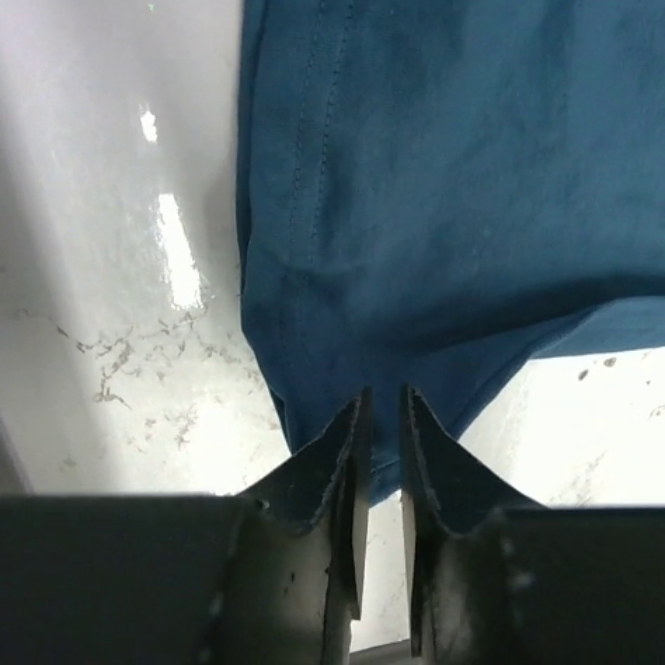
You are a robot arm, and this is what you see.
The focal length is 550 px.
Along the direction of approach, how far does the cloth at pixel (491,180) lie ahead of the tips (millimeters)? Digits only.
56
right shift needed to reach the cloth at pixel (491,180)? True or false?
True
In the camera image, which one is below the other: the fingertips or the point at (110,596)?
The point at (110,596)
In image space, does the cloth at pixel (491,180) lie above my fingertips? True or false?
True
